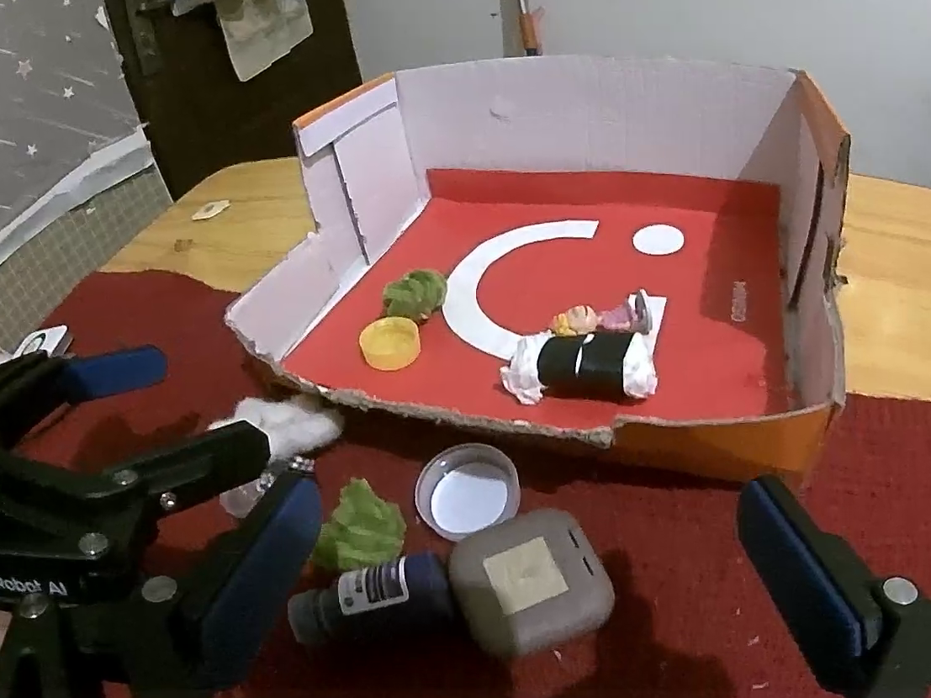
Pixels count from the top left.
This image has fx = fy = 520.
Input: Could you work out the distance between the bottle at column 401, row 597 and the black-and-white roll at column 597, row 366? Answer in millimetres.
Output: 119 mm
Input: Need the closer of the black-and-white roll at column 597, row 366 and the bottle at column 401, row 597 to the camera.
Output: the bottle
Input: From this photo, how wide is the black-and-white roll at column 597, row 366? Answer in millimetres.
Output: 25 mm
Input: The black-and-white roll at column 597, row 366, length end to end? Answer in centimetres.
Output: 6.4 cm
